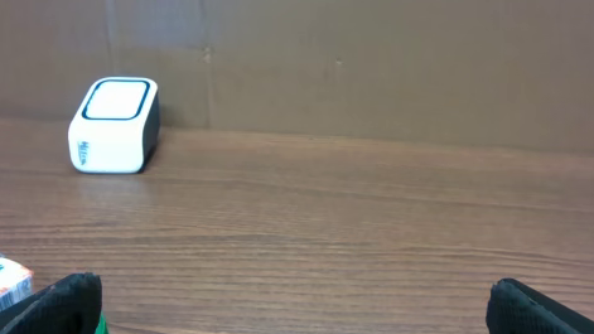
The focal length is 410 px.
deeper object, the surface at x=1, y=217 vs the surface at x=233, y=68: surface at x=233, y=68
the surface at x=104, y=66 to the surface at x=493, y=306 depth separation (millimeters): 521
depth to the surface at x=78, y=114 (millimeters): 498
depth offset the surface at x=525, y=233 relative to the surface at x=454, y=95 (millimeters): -158
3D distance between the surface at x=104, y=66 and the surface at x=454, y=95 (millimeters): 528
